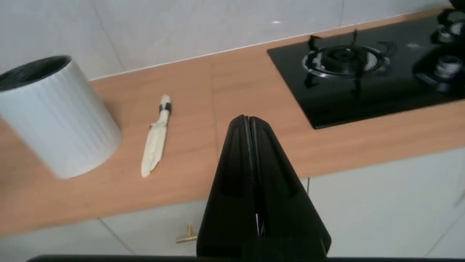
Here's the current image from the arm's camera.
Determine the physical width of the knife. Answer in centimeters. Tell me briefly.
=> About 4 cm across.
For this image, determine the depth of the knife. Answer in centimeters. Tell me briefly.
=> 48 cm.
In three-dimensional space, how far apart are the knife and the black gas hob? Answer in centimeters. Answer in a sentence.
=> I'd say 49 cm.
